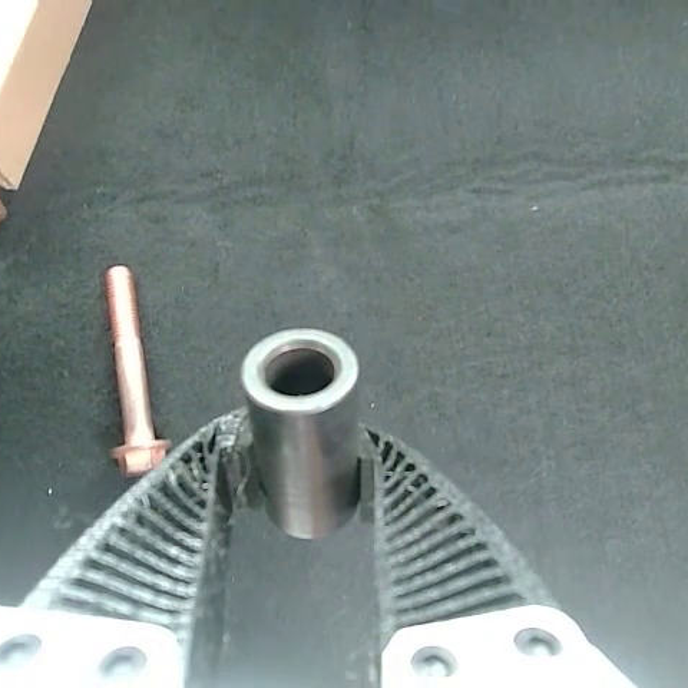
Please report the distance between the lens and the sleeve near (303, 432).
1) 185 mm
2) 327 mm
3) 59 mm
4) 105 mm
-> 4) 105 mm
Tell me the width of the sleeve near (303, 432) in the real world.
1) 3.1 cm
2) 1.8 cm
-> 2) 1.8 cm
